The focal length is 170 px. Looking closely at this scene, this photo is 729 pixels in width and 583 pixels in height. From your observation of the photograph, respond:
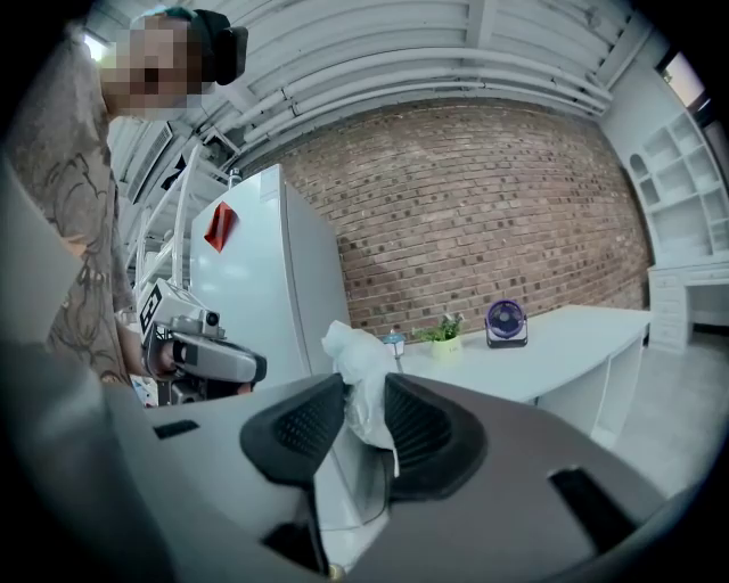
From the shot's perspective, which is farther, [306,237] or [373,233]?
[373,233]

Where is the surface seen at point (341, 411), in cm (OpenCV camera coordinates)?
(-1.5, 8.0, 9.9)

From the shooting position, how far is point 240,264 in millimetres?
454

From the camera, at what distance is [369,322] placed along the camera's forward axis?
99.7 cm

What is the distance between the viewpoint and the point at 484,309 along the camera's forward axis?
0.852 meters

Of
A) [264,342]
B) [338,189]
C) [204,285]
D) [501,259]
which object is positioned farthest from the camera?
[338,189]

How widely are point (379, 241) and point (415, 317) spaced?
480 mm

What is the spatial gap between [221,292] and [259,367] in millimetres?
508

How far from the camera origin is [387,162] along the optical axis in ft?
3.218

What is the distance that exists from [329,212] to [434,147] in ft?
2.763

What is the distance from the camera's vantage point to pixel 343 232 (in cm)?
104.1

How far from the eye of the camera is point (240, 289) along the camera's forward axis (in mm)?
453

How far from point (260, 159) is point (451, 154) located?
162.6 cm

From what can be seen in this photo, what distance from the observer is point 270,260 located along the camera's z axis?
0.435m

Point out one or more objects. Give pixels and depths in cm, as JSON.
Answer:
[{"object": "tall white cabinet", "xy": [268, 285], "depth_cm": 43.5}, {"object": "small fan", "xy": [504, 321], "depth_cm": 55.3}]

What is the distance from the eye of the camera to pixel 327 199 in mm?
1070

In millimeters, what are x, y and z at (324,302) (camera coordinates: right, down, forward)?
(-155, 49, 662)

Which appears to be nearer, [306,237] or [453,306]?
[306,237]
